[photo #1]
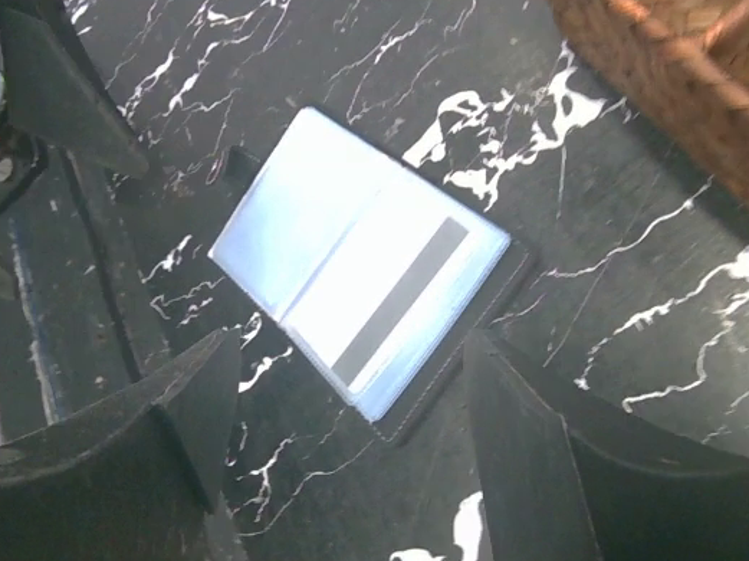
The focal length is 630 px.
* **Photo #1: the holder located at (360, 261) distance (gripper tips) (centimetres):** 13.9
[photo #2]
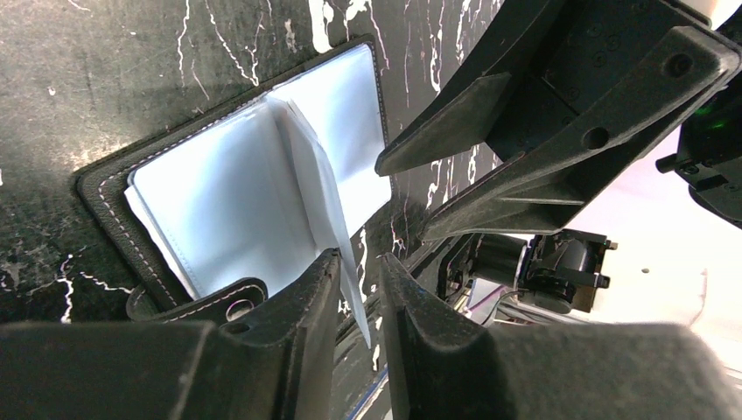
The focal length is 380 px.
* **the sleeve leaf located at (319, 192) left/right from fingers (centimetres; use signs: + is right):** -1.8
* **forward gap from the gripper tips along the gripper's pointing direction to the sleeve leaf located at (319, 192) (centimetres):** 3.5
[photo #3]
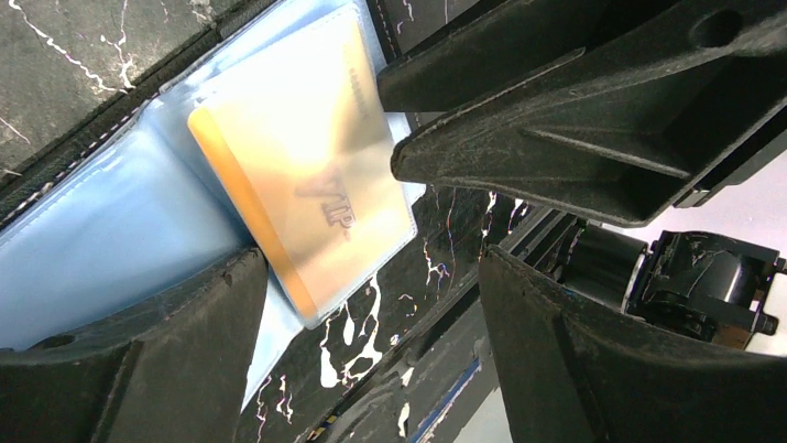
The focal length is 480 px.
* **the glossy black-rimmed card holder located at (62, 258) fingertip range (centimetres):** 8.1
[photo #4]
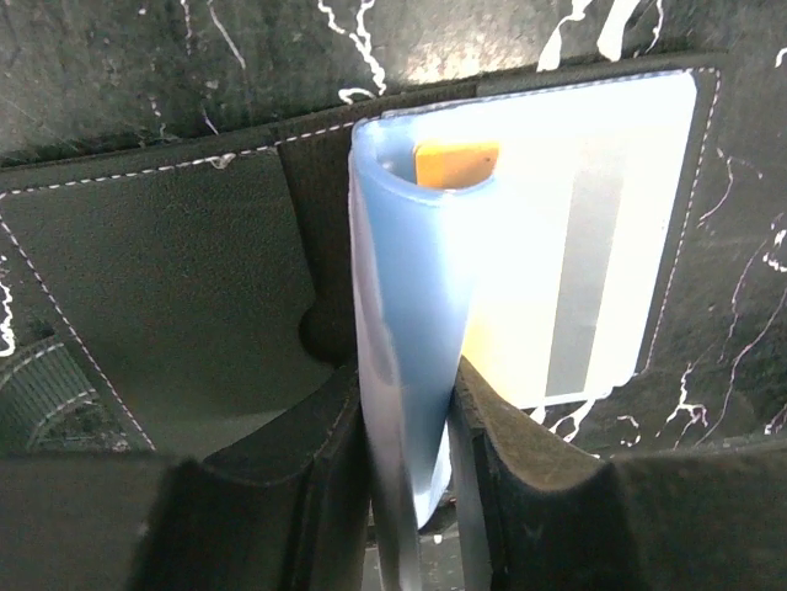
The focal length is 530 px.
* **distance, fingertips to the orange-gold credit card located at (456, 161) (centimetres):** 5.9
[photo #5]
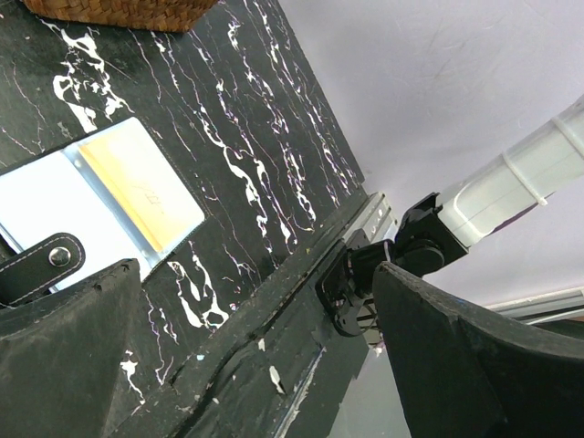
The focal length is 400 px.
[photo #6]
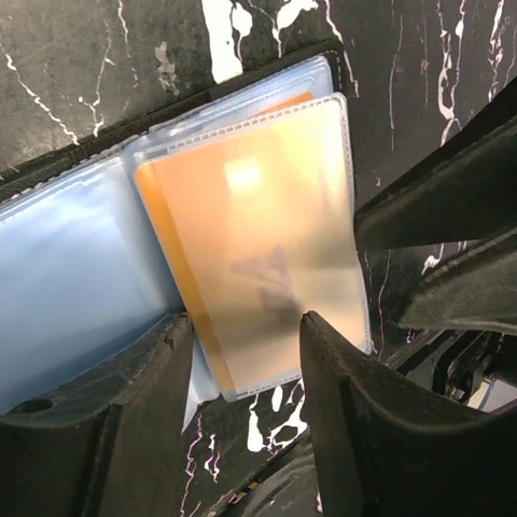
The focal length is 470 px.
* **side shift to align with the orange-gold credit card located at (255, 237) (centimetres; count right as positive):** 0.4
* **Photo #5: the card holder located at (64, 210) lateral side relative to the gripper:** left
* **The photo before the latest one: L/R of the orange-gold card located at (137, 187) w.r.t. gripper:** left
